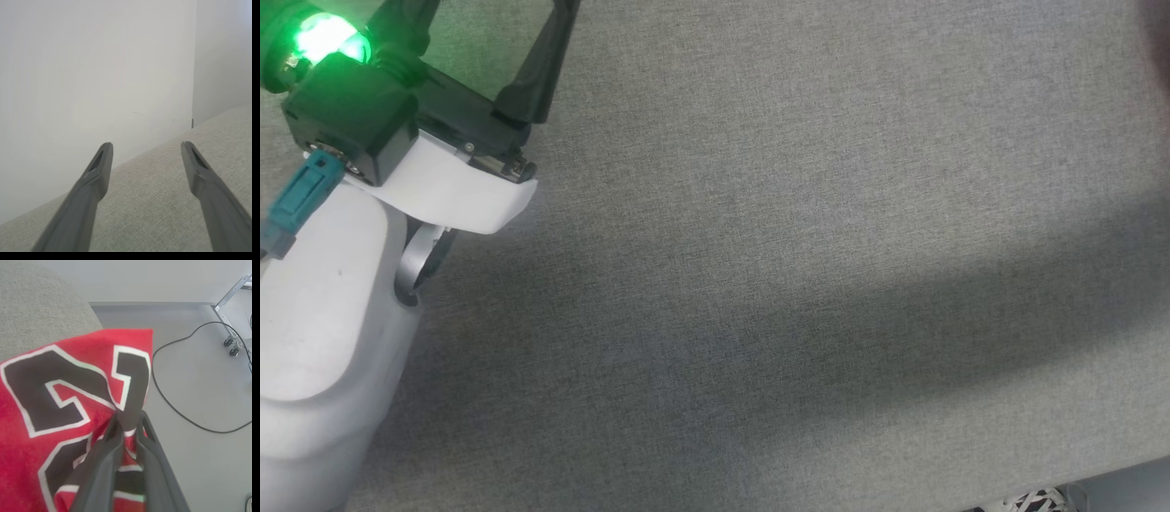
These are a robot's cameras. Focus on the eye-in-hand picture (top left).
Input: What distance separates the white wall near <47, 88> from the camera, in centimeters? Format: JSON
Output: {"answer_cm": 32.1}
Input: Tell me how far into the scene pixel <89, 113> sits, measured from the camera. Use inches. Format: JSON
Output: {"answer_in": 14.8}
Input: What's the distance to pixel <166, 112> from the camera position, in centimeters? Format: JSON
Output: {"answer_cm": 51.6}
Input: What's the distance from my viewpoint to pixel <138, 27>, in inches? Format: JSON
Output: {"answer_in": 15.3}
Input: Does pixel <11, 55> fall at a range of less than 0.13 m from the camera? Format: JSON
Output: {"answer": false}
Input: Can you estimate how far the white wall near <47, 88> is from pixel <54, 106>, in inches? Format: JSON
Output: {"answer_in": 1.4}
